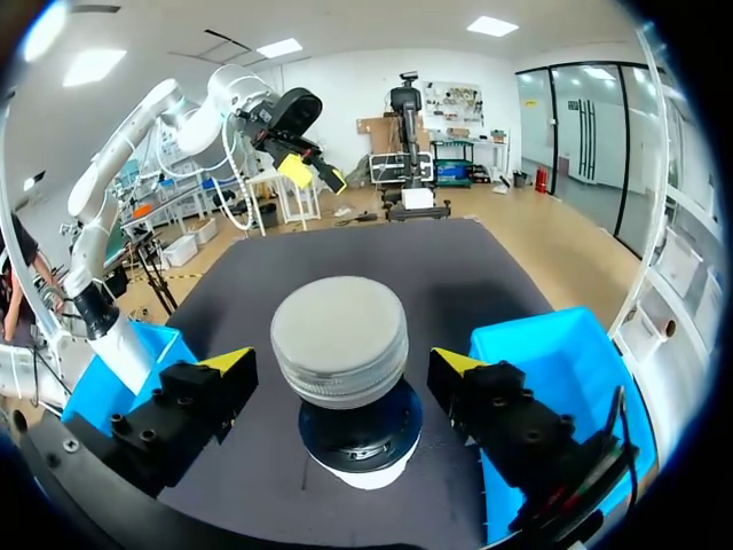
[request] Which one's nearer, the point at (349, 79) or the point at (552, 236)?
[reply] point at (552, 236)
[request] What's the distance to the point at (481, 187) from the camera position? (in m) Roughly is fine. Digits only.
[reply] 3.4
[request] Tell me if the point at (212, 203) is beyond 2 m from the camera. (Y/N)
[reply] Y.
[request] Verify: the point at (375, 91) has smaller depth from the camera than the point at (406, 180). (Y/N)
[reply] N.
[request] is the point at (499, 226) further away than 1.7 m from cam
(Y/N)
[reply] Y.
